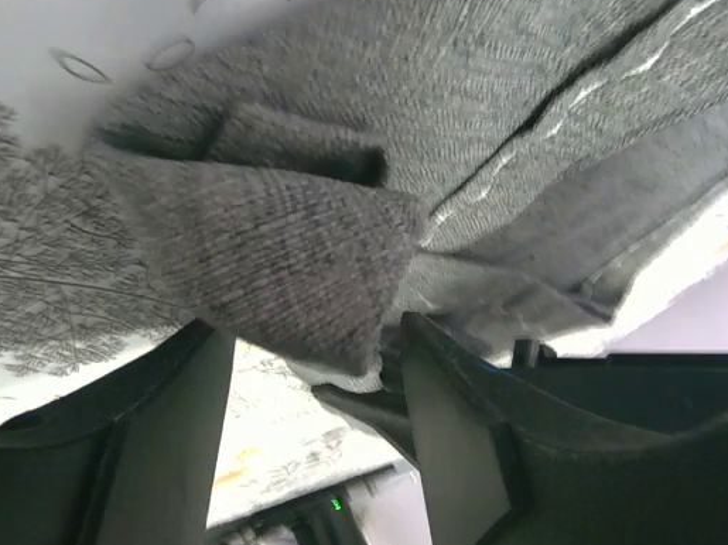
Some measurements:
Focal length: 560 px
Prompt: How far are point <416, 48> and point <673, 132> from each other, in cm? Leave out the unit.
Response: 13

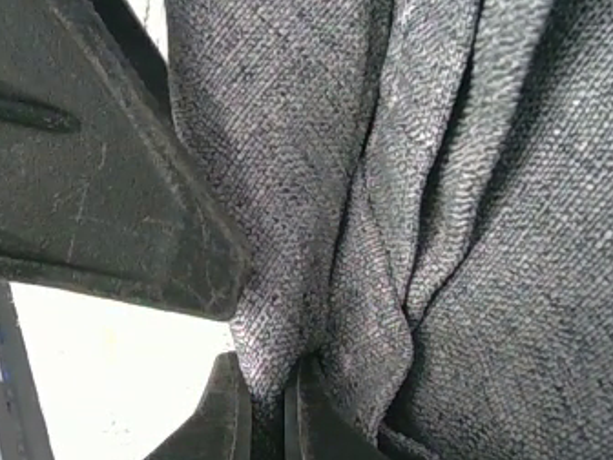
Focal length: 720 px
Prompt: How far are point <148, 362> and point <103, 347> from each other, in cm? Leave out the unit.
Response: 5

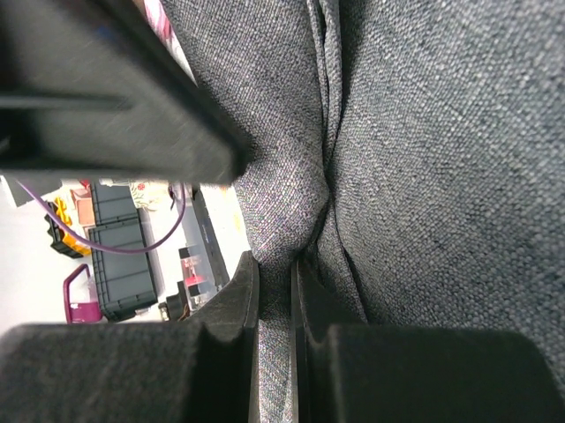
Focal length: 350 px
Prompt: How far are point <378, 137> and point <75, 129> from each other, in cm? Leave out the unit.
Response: 9

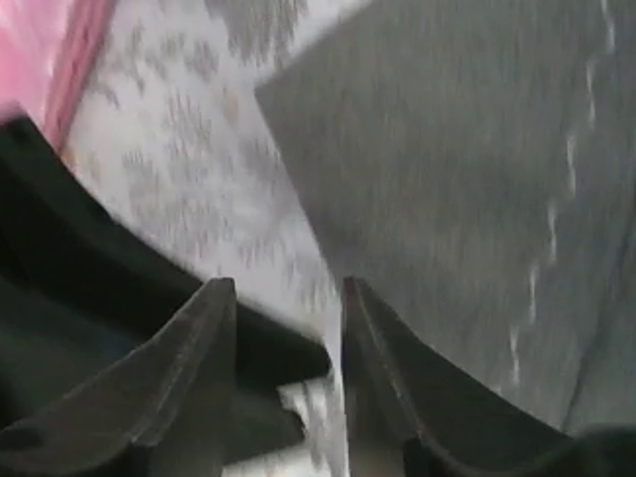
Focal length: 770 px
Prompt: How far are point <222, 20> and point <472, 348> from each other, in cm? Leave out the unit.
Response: 17

